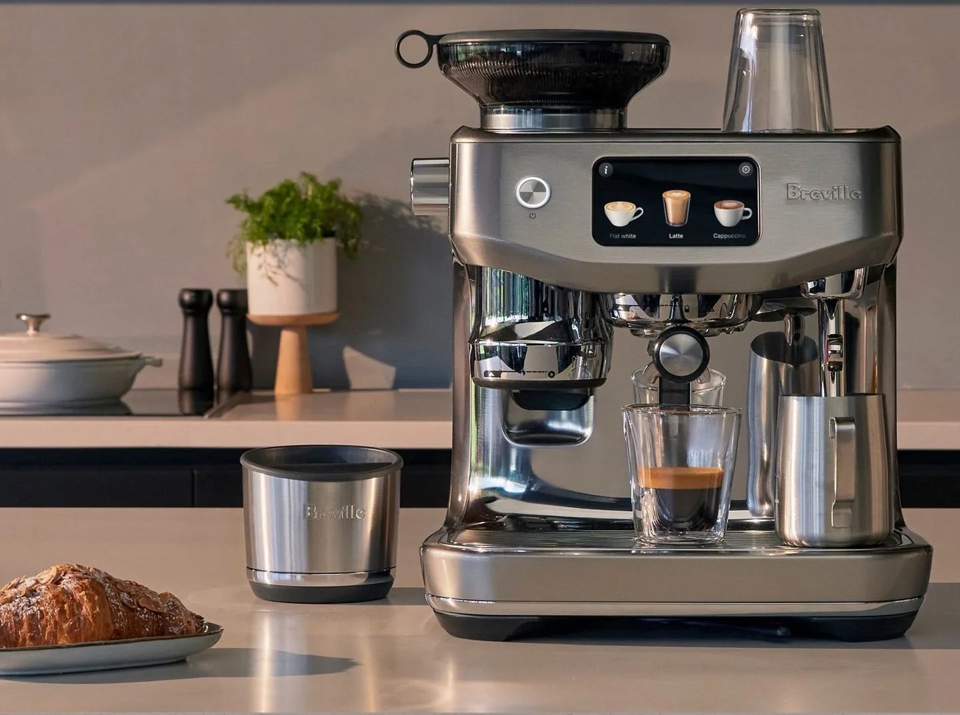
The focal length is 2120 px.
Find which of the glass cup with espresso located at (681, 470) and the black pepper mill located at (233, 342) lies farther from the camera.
the black pepper mill
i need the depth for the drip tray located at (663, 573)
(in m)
1.394 metres
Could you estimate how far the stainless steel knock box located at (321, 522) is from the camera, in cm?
147.0 centimetres
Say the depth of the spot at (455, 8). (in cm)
314.2 centimetres
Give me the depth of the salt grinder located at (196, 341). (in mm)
3026 millimetres
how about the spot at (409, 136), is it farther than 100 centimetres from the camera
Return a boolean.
true
